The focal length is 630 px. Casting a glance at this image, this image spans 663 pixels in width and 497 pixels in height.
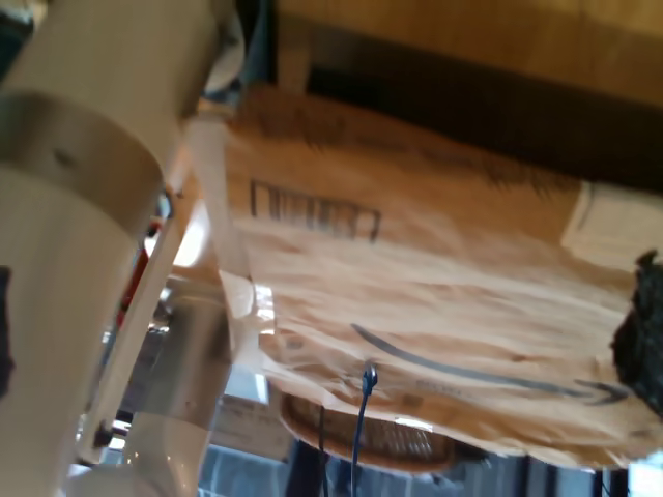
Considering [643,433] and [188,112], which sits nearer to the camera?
[188,112]

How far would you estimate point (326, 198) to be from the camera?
1.173 feet

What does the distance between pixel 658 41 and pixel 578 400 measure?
1.470ft

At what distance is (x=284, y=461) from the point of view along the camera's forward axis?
2.53 m

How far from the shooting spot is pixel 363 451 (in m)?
1.65

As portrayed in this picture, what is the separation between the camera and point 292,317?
0.63 metres

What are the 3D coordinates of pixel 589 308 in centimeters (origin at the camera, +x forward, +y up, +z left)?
(44.8, -3.9, -18.4)

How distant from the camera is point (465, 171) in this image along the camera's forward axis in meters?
0.34

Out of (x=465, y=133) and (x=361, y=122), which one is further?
(x=465, y=133)

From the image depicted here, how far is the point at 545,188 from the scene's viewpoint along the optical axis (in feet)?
1.10

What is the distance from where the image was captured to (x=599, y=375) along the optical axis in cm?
59.7

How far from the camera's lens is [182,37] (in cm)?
33.9

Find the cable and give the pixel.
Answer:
(361, 410)

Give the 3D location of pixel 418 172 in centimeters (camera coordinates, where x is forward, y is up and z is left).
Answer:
(33.7, 4.3, -4.8)

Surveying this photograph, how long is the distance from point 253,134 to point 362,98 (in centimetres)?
11.7

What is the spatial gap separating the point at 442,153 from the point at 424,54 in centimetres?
7.6

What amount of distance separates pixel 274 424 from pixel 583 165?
2.29 meters

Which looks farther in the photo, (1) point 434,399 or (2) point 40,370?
(1) point 434,399
